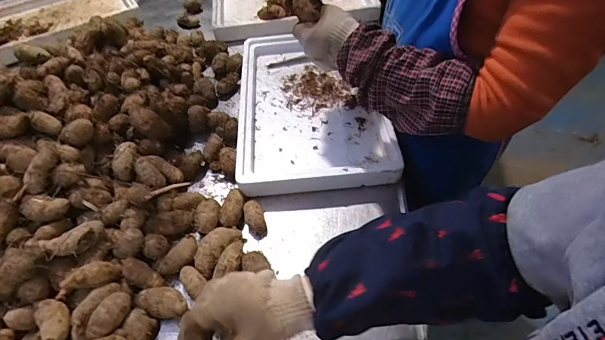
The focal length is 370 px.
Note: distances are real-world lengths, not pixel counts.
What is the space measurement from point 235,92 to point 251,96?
0.062 meters

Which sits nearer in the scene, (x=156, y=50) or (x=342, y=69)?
(x=342, y=69)

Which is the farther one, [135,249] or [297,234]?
[297,234]

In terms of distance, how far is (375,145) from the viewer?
705 mm

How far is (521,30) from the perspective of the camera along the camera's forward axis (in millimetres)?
434

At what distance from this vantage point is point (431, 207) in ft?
1.321

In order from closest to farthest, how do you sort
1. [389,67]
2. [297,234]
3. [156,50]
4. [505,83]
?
[505,83] < [389,67] < [297,234] < [156,50]

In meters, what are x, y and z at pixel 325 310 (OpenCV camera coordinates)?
(0.022, 0.138, 0.360)

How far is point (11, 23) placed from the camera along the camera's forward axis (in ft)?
3.394

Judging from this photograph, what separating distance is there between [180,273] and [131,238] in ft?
0.292

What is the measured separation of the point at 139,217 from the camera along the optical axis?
1.932 feet

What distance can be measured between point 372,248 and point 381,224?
3.1 cm

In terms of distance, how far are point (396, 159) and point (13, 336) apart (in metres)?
0.633

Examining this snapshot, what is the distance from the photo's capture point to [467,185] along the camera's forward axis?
0.754 m

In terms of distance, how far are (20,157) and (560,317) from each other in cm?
68.3

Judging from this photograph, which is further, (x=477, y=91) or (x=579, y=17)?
(x=477, y=91)

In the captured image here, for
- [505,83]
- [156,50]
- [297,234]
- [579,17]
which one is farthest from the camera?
[156,50]

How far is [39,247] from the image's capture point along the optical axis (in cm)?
49.9

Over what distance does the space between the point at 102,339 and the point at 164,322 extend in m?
0.093

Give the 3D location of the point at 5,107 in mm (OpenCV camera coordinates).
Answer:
(-483, -102, 595)

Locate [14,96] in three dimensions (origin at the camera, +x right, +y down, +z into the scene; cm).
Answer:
(-46.9, -11.9, 59.7)

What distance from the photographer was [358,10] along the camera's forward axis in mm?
989

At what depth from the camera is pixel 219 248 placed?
57.5 cm
